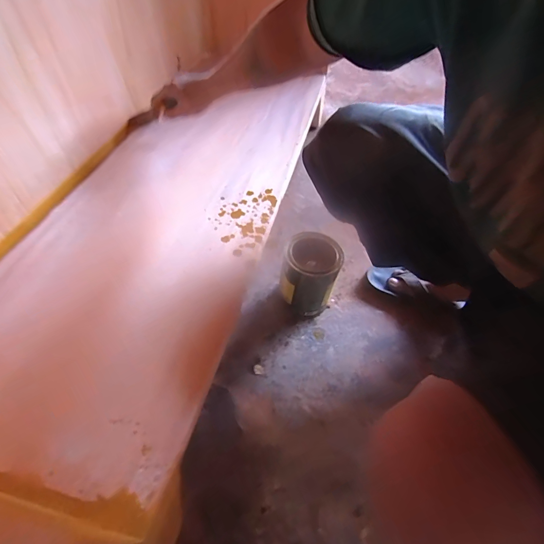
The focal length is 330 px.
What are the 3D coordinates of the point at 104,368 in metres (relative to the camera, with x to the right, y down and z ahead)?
(-0.206, 0.119, 0.404)

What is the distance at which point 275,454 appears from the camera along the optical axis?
1.659ft

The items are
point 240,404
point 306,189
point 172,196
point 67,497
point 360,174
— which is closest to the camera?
point 67,497

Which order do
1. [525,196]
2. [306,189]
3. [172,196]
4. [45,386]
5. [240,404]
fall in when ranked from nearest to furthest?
[525,196], [45,386], [240,404], [172,196], [306,189]

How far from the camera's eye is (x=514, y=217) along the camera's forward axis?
24.8 cm

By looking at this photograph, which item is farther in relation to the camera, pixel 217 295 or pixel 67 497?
pixel 217 295

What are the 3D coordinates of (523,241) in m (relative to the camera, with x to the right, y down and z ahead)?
(0.190, -0.023, 0.247)

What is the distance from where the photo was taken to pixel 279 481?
1.584ft

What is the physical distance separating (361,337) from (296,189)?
0.432 meters

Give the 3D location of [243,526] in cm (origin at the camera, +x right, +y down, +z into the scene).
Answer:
(-3.9, 34.4, 44.3)

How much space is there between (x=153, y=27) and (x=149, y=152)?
0.308 m

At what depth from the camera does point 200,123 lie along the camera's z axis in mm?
767

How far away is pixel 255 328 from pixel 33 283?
0.359m

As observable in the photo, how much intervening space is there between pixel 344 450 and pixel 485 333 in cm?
30.8

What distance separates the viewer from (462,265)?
1.398 feet

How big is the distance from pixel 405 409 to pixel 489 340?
29.0 cm

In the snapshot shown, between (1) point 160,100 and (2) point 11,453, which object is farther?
(1) point 160,100

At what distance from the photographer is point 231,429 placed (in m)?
0.515

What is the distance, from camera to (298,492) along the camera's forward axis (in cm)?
47.4

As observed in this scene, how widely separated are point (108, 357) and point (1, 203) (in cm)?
30.1

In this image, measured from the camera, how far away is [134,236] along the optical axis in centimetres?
54.1

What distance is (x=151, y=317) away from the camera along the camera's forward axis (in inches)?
17.96

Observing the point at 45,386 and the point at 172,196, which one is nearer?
the point at 45,386
